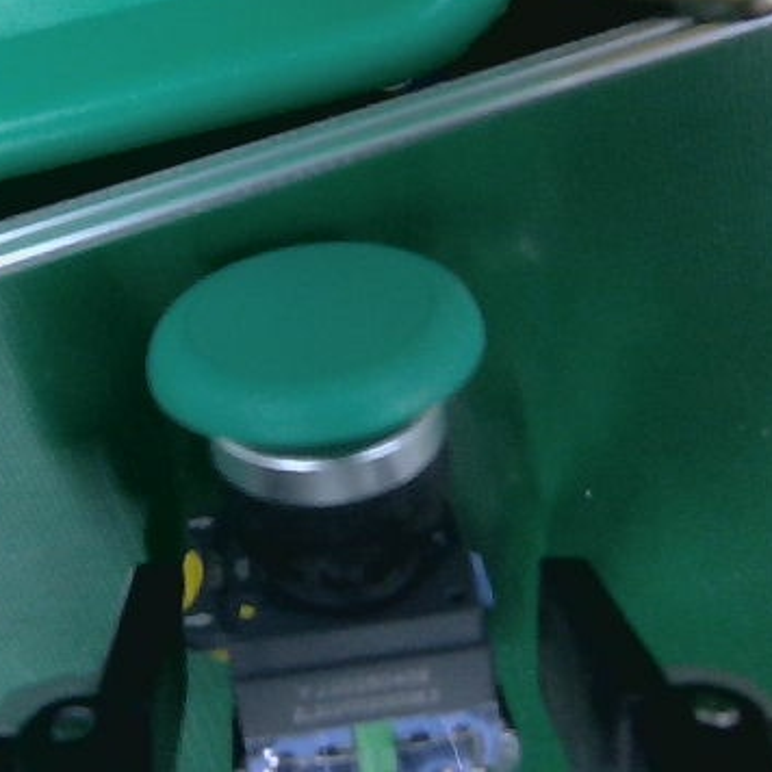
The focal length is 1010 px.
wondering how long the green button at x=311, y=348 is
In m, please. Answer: Around 0.041 m.
